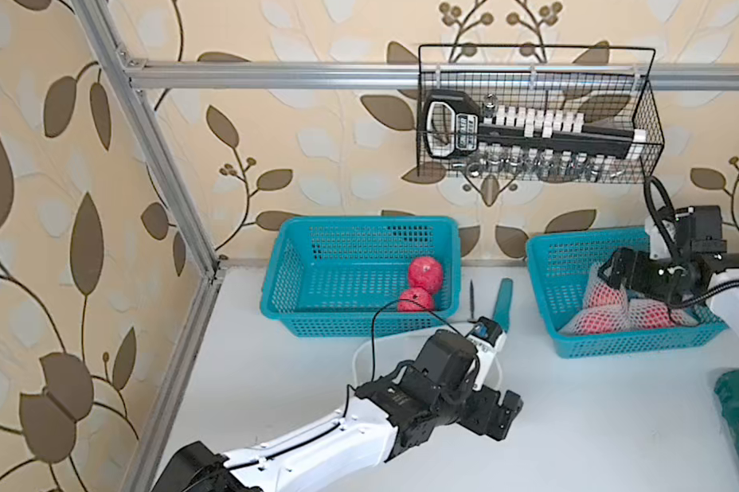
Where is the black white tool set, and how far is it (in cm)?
(456, 124), 85.1 cm
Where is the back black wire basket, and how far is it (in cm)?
(518, 115), 82.9 cm
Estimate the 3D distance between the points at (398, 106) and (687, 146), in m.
0.519
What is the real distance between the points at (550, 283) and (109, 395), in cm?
81.7
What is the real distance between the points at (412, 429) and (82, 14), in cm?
78.2
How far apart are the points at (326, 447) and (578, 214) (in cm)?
79.6
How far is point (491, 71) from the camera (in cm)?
92.0
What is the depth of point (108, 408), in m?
0.939
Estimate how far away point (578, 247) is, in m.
1.147
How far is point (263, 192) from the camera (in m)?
1.132
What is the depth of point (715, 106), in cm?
98.8
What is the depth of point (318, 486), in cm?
54.0
